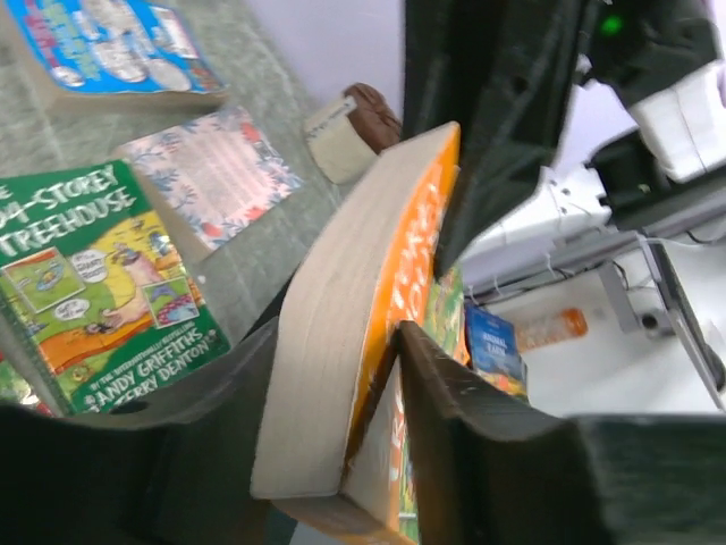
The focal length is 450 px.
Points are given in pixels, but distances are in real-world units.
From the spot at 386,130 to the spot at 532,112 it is forty-nine centimetres.
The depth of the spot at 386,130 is sixty-five centimetres.
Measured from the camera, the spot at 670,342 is ninety-four centimetres away.
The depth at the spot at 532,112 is nineteen centimetres.
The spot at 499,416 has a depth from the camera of seven centimetres.
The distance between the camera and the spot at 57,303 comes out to thirty-two centimetres.
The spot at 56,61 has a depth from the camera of thirty-eight centimetres.
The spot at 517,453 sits four centimetres from the camera.
